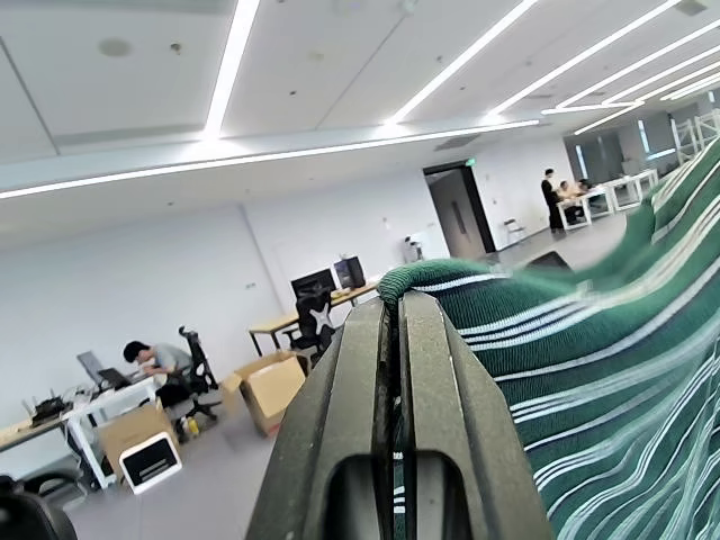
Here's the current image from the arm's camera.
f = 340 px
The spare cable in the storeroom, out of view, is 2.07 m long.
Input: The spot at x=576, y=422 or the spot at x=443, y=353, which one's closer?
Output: the spot at x=443, y=353
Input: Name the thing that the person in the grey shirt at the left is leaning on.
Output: A white desk
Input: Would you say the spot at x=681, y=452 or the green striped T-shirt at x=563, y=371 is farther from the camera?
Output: the spot at x=681, y=452
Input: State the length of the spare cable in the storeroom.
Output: 2.07 m
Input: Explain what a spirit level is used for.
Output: It is used to check whether a surface is level or plumb.
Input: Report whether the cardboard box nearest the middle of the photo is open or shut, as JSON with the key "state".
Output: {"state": "open"}
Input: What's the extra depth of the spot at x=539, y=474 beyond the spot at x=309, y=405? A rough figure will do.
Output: about 56 mm
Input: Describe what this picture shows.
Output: A dark gripper holds a green fabric with white and navy stripes in a bright office where people sit or stand near desks, with cardboard boxes on the floor.
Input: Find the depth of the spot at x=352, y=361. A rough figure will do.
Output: about 70 mm
